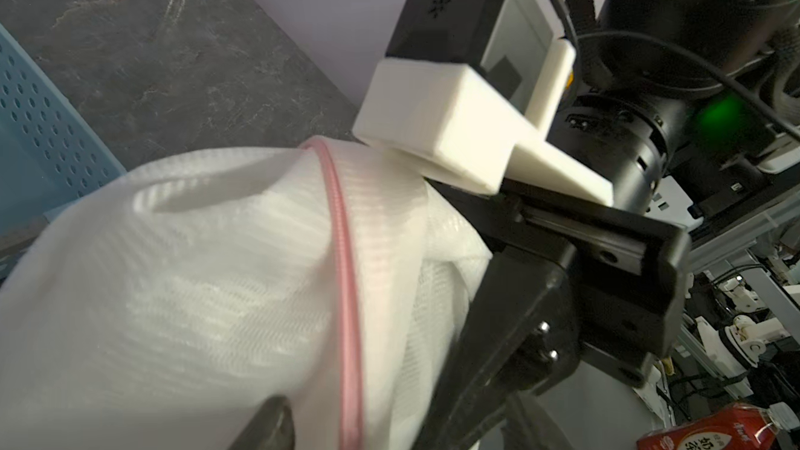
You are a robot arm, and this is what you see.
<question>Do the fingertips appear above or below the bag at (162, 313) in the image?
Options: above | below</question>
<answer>below</answer>
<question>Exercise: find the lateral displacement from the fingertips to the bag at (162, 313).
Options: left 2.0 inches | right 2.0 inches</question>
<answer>left 2.0 inches</answer>
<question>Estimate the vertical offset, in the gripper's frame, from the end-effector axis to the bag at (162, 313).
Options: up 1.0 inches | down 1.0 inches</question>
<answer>up 1.0 inches</answer>
